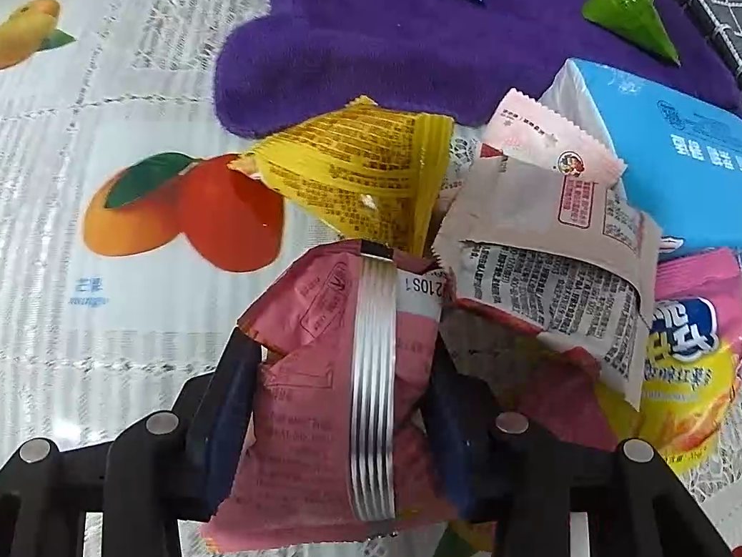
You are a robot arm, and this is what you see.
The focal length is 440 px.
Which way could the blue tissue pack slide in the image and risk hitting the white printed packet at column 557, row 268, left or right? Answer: left
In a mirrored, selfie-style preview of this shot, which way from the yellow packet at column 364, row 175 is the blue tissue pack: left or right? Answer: left
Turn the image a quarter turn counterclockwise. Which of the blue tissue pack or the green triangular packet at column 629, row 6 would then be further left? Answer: the green triangular packet
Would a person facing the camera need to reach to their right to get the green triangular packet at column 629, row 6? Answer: no
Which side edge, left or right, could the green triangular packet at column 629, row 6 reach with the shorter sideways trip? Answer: right
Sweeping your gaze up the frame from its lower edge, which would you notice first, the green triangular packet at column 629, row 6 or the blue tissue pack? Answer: the blue tissue pack
